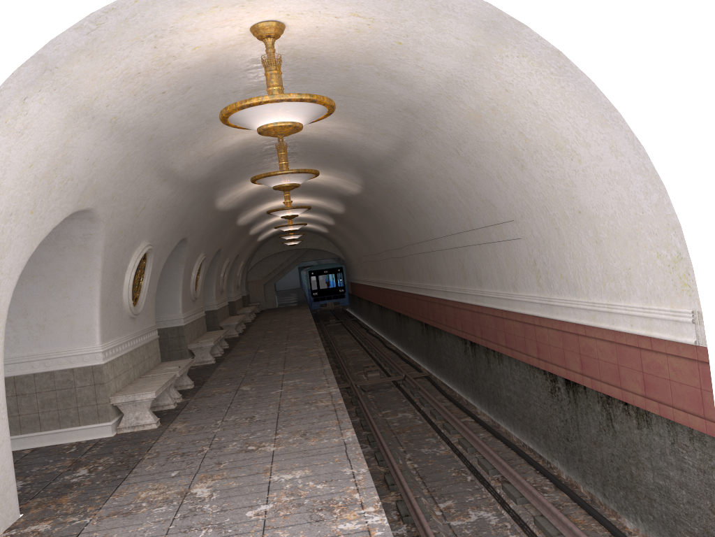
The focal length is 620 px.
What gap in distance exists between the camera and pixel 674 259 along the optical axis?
4.68 meters

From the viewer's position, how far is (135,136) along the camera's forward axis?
6561 mm

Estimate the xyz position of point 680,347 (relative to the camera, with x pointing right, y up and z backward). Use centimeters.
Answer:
(252, -62, -483)

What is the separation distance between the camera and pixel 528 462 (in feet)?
26.9

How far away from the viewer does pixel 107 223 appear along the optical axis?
303 inches

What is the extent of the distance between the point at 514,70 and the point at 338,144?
5414mm

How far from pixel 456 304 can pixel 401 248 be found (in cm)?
436

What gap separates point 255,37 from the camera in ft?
18.2

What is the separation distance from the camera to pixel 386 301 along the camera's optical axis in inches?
820

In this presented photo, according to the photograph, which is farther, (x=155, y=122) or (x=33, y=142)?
(x=155, y=122)

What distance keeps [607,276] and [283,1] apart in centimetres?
374

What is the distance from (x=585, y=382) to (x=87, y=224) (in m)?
6.00

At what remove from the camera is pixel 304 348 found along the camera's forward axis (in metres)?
15.1

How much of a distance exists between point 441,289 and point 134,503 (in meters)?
8.02

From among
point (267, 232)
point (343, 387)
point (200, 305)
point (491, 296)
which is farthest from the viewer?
point (267, 232)

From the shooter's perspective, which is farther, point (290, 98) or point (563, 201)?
point (563, 201)

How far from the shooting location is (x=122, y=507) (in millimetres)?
5462

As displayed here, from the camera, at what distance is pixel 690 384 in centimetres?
476

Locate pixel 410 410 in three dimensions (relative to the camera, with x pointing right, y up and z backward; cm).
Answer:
(106, -283, -1232)

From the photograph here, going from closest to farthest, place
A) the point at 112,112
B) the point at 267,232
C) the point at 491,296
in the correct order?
the point at 112,112, the point at 491,296, the point at 267,232

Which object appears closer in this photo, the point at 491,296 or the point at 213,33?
the point at 213,33

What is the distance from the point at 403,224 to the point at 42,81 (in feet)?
32.6

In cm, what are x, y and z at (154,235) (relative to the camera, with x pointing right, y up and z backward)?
(-336, 54, -1026)
